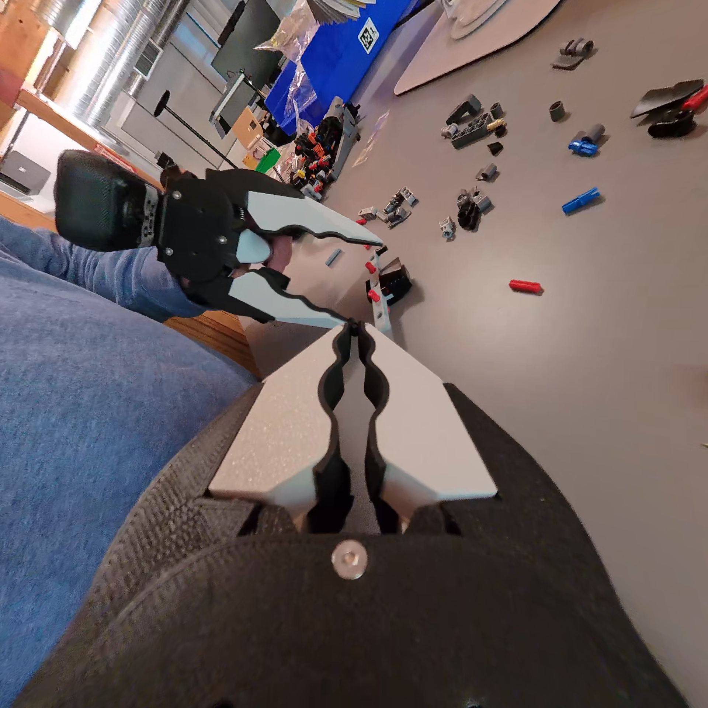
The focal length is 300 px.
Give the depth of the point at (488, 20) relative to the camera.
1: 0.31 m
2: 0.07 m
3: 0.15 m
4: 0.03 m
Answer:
1
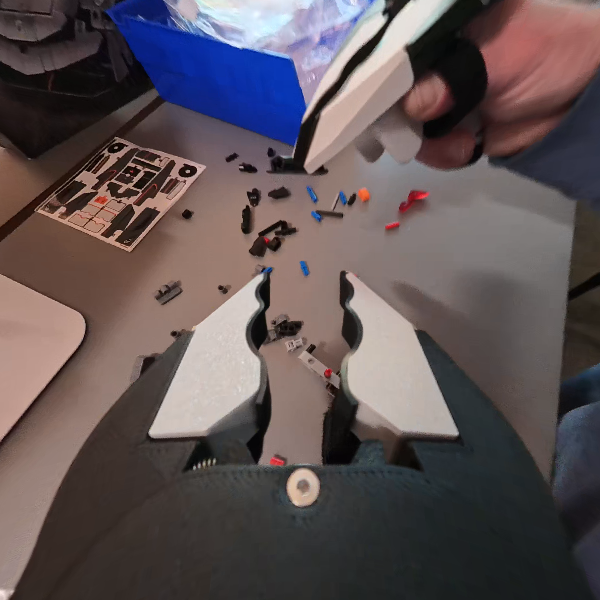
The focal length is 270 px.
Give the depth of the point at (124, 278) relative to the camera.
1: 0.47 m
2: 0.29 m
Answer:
2
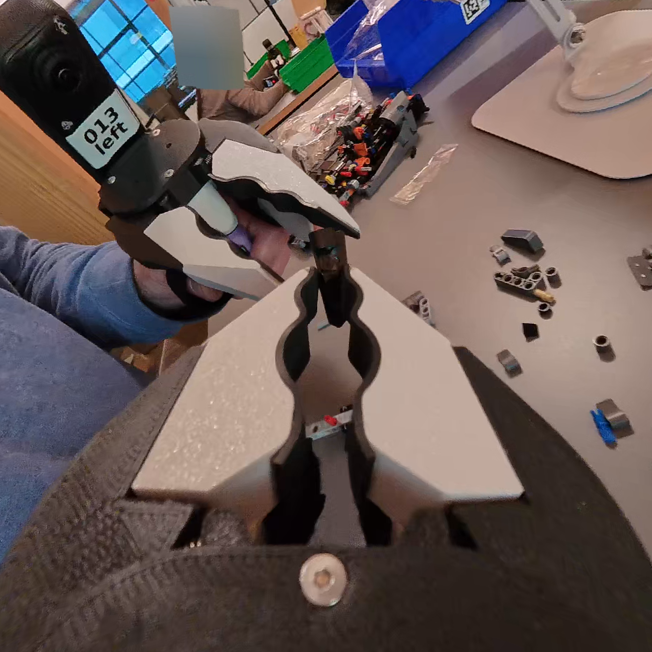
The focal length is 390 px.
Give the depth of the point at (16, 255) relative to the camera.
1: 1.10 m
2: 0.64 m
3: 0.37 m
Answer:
3
